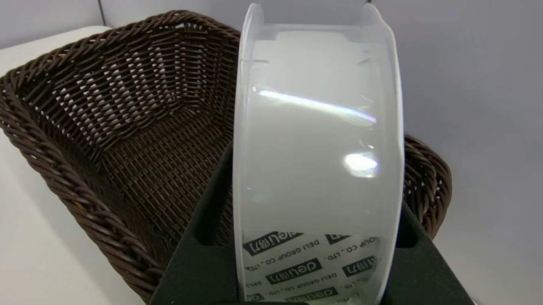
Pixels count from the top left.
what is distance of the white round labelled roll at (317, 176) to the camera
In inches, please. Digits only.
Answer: 2.6
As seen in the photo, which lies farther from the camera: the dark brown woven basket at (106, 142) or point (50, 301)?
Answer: dark brown woven basket at (106, 142)
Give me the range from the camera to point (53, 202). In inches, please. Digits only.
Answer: 11.1
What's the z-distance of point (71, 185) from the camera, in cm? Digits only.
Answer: 18.2
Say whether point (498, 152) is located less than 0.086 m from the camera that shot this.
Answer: No.
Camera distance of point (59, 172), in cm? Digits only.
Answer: 18.8
